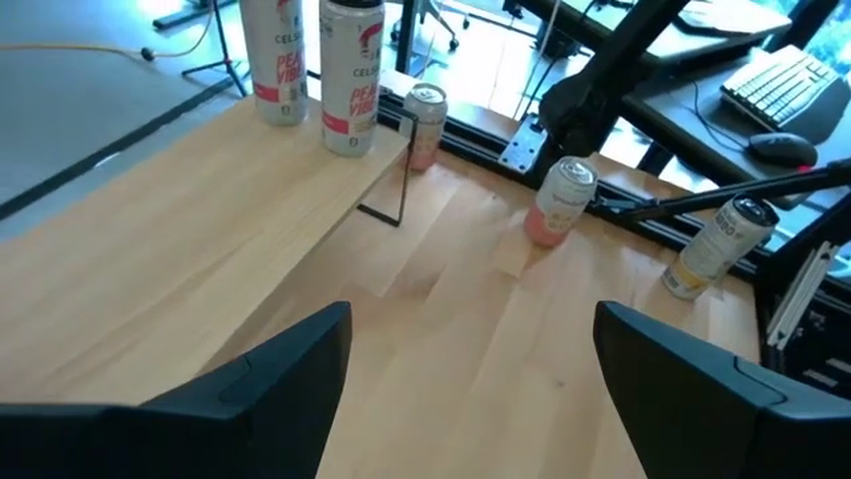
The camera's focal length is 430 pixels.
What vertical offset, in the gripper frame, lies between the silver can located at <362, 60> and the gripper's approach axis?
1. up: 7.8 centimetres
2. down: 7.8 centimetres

1

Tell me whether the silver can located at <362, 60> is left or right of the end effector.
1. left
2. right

1

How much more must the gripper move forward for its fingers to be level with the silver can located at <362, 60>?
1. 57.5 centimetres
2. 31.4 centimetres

2

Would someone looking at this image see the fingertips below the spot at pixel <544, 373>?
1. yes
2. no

2

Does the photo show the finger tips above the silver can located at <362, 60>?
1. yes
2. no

2

